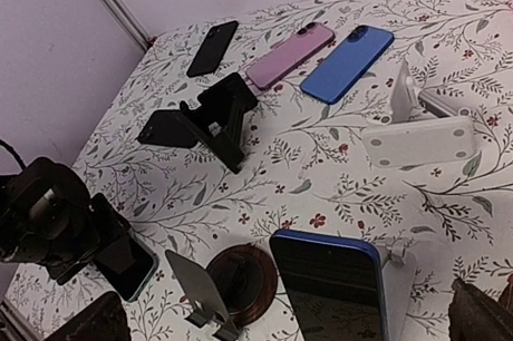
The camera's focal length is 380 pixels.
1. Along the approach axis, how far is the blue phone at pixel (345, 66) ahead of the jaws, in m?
0.436 m.
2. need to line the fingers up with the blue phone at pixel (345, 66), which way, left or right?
Right.
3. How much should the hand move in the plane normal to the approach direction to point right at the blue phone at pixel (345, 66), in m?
Right 0.086 m, then down 0.065 m.
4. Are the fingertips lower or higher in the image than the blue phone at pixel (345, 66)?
Lower.
